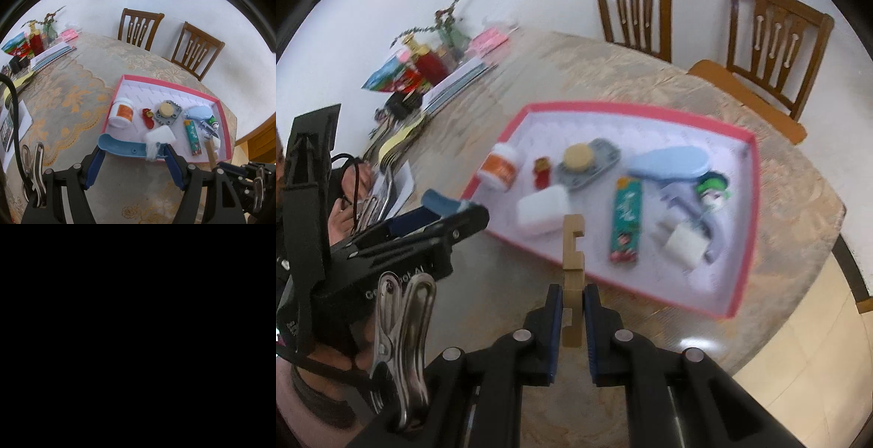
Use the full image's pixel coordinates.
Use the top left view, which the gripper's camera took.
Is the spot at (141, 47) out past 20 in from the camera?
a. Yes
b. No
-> a. Yes
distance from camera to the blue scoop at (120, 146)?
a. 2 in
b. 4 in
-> b. 4 in
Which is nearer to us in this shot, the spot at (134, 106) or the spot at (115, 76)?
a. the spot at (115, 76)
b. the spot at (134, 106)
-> b. the spot at (134, 106)
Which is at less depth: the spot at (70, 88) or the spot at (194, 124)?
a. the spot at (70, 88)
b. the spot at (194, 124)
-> b. the spot at (194, 124)
